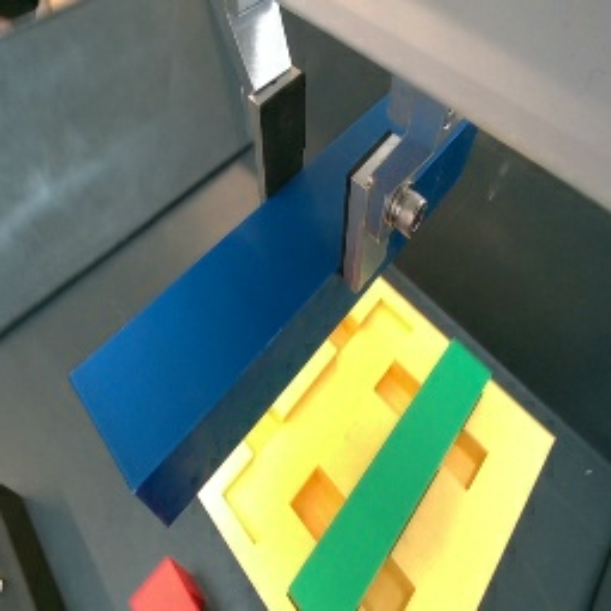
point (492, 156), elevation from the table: 0.141m.
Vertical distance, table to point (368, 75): 0.135m.
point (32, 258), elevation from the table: 0.031m.
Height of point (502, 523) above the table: 0.056m.
